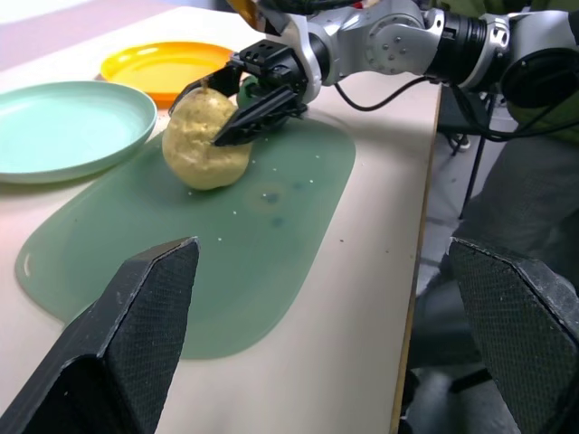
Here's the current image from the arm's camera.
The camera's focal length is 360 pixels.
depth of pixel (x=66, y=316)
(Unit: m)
Looks like 0.22 m.

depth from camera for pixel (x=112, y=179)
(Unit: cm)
The depth is 32 cm.

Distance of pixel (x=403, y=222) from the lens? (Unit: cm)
Depth: 30 cm.

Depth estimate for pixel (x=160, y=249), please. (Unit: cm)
Looks like 8 cm.

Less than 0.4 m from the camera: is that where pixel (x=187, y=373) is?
yes

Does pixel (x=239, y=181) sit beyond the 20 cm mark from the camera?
yes

